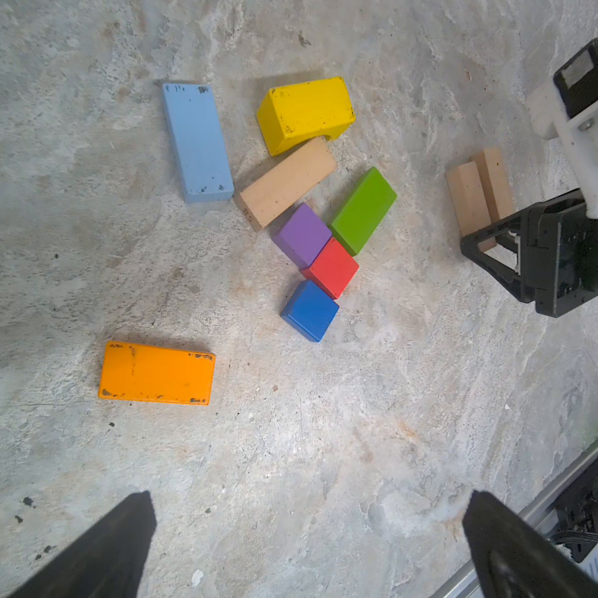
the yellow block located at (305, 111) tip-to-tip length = 6.4cm.
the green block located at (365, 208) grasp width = 3.0cm.
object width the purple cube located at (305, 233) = 3.3cm.
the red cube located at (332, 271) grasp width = 2.9cm.
